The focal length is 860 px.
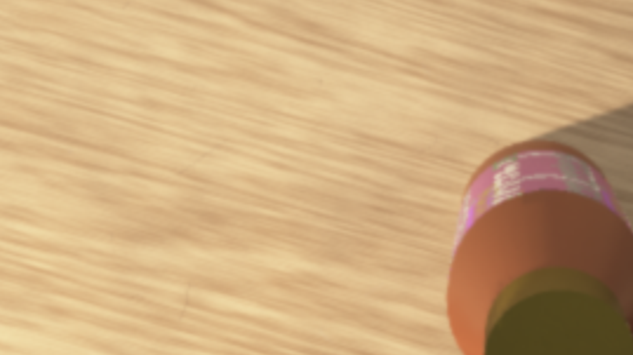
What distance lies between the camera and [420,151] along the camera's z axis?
26.2 centimetres

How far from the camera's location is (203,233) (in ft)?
0.925

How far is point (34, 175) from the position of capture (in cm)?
28.8

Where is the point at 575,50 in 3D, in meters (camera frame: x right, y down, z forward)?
(0.075, -0.037, 0.245)

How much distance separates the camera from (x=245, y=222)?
0.913 feet

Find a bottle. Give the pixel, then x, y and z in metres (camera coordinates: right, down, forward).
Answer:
(549, 285), at (0.045, 0.021, 0.163)

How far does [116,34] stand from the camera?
0.892ft

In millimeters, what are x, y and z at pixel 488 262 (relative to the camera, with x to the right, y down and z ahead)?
(37, 18, 184)

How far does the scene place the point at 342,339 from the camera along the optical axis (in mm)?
281

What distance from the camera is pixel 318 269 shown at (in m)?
0.277

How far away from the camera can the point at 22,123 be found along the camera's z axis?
285 mm
